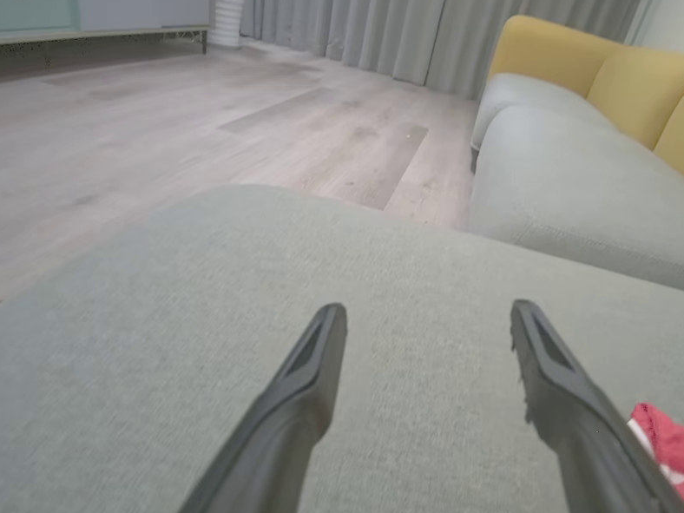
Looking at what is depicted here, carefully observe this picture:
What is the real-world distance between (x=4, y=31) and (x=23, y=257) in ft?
4.212

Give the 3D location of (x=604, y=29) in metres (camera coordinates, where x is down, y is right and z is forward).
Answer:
(-1.789, 2.026, 3.021)

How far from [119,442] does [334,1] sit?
157.21 inches

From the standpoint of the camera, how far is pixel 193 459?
8.33 inches

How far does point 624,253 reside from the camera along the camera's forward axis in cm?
59.1

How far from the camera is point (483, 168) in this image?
1.161 metres

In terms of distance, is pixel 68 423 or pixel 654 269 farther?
pixel 654 269

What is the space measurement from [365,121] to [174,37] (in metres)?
1.702

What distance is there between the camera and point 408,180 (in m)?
1.632

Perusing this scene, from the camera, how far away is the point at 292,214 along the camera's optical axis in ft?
1.467

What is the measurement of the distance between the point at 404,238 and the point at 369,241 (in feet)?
0.133

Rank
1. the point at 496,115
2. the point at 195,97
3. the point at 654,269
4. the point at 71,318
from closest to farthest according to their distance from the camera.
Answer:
the point at 71,318
the point at 654,269
the point at 496,115
the point at 195,97

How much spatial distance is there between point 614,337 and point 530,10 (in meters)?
3.671

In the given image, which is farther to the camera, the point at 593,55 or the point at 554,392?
the point at 593,55

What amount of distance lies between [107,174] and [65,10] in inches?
43.68

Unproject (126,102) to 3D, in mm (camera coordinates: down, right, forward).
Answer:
(-594, -821, 1835)

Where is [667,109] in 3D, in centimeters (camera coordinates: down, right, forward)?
(-55.5, 119.4, 138.2)

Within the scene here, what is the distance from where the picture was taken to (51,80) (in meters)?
1.933

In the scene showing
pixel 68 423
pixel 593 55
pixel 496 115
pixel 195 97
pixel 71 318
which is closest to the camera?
pixel 68 423

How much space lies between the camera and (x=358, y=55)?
12.125ft

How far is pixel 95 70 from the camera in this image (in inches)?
85.64

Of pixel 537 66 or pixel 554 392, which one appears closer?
pixel 554 392

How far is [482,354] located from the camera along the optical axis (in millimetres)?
279
